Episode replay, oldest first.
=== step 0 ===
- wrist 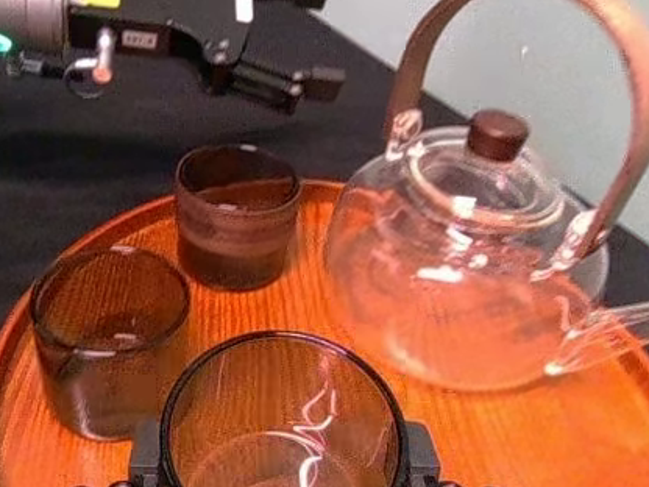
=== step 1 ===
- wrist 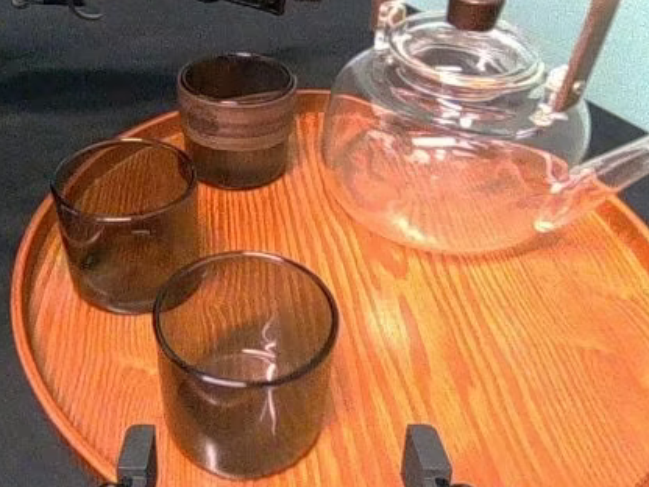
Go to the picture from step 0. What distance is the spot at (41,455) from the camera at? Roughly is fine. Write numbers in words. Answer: Twenty-five centimetres.
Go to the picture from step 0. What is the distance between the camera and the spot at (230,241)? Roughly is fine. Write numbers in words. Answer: Thirty-three centimetres.
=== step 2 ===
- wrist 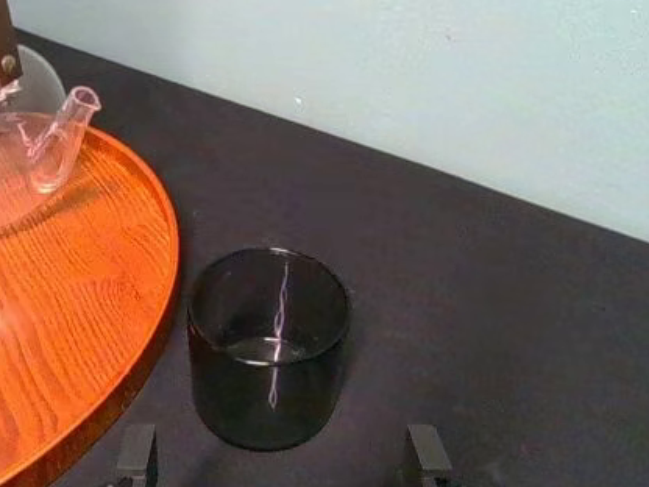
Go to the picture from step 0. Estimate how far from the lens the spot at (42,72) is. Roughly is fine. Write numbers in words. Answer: Thirty-six centimetres.
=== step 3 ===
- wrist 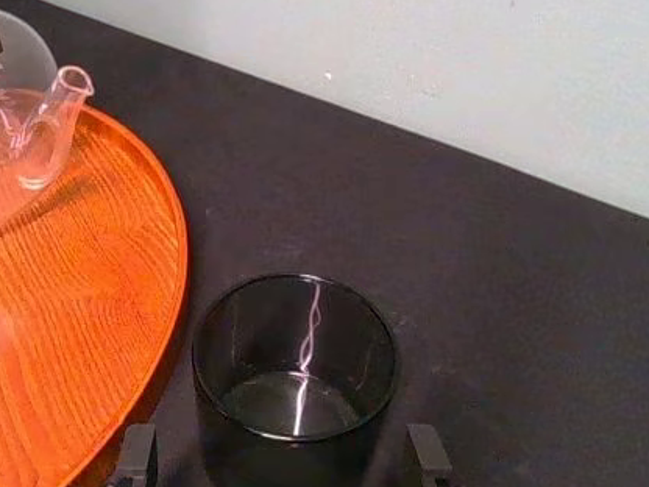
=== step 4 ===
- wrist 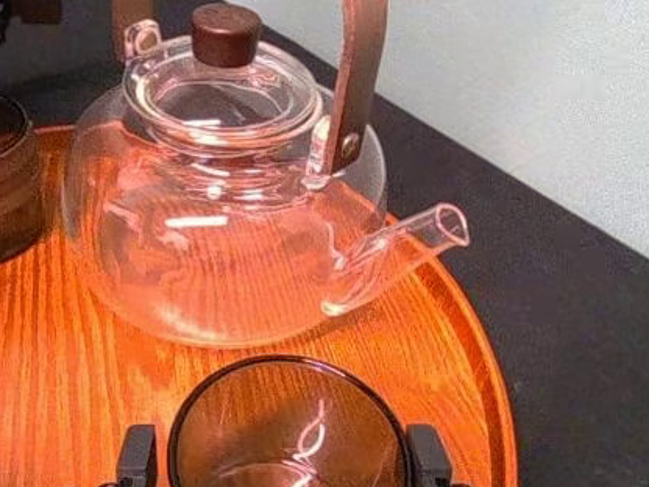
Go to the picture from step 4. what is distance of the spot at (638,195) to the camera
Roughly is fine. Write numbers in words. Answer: Thirty-six centimetres.
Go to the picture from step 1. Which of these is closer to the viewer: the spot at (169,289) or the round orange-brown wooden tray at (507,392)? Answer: The spot at (169,289).
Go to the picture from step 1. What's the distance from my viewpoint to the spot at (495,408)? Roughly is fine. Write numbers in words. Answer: Twenty-seven centimetres.
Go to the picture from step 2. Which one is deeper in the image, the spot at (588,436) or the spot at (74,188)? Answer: The spot at (74,188).
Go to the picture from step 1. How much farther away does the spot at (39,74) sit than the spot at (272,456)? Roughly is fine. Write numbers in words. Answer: Twenty-six centimetres.
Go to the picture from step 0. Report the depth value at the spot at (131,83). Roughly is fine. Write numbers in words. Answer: Fifty-six centimetres.
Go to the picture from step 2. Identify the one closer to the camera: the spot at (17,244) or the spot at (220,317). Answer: The spot at (220,317).
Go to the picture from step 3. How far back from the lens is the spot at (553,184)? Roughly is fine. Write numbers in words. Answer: Thirty-eight centimetres.
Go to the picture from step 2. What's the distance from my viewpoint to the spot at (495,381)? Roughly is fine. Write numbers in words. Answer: Thirty centimetres.
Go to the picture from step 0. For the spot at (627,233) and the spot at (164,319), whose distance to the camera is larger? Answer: The spot at (627,233).
